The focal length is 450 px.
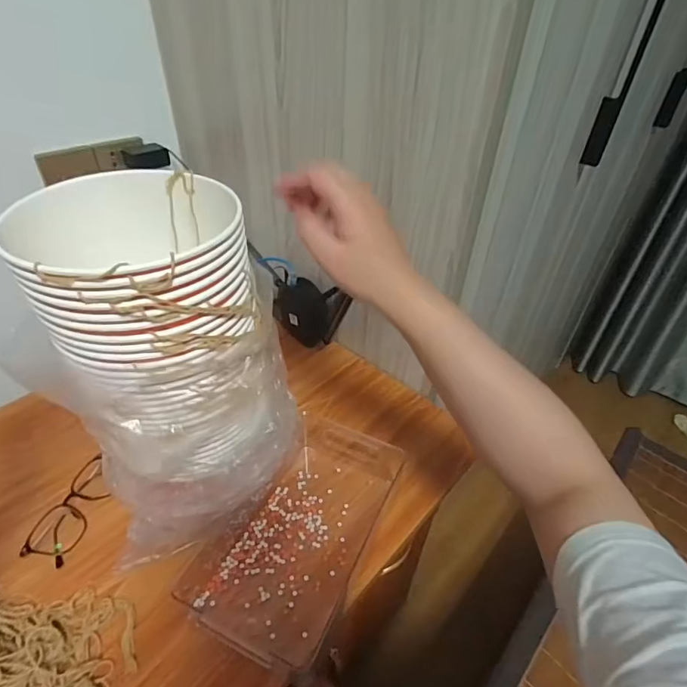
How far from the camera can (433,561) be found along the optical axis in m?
1.31

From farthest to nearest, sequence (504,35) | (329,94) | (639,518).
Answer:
(329,94) > (504,35) > (639,518)

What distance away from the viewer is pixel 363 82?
532mm

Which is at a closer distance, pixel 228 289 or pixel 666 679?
pixel 666 679

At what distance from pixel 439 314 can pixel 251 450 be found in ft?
0.76

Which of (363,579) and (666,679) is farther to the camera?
(363,579)

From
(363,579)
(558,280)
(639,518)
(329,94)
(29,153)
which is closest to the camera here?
(639,518)

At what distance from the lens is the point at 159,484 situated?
425 millimetres

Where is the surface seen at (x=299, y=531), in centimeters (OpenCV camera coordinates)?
(-5.1, 22.8, 52.9)

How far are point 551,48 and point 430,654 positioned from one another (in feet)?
3.53

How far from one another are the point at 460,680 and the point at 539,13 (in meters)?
1.01

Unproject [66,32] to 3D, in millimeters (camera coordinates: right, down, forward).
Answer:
(-384, -431, 664)

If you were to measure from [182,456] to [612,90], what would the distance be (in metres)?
0.82

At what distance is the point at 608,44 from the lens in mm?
621

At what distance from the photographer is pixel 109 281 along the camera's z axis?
0.29m

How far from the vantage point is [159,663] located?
1.414 ft

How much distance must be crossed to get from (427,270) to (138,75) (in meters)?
0.57

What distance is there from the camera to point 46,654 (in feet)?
1.34

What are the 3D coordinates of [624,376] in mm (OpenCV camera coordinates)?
(1112, 137, 1714)

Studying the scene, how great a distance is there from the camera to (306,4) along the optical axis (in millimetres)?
545

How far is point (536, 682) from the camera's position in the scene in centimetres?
62.9

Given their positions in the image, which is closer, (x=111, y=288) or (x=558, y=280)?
(x=111, y=288)

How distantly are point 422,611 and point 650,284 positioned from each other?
52.57 inches
